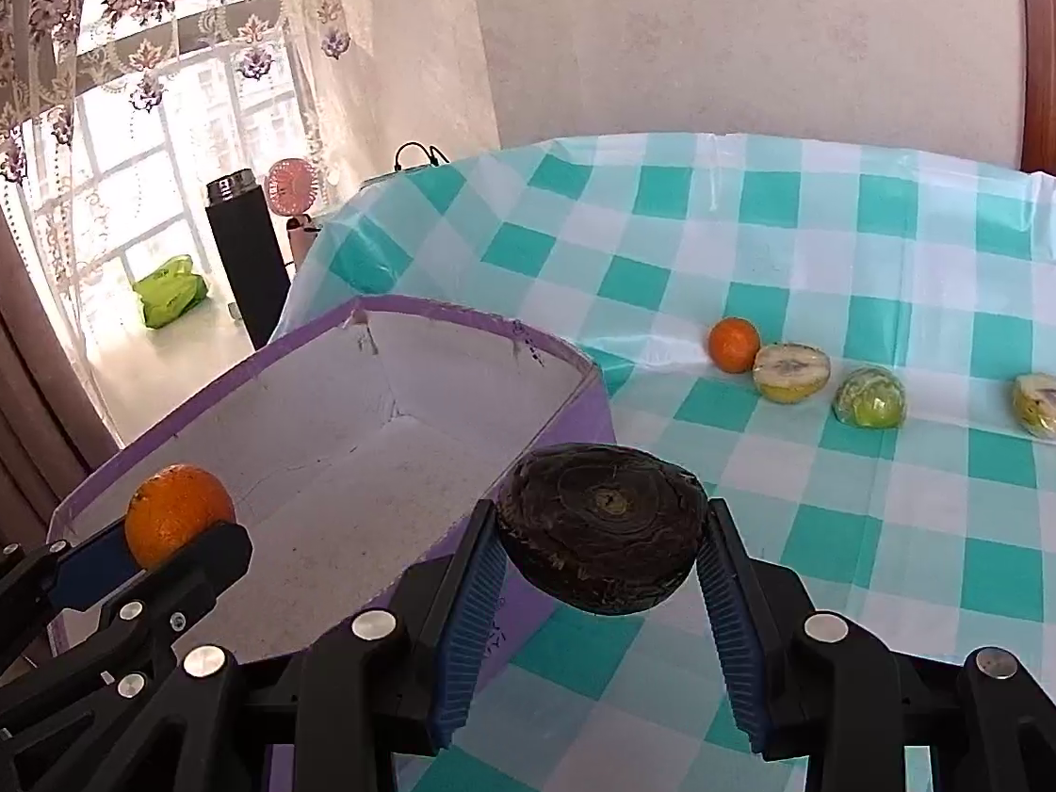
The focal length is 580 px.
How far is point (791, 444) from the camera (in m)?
0.403
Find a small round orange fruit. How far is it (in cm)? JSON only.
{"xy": [182, 499], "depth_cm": 13.1}
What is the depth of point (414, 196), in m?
0.466
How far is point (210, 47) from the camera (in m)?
0.794
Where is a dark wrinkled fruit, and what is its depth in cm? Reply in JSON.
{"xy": [600, 525], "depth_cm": 10.7}
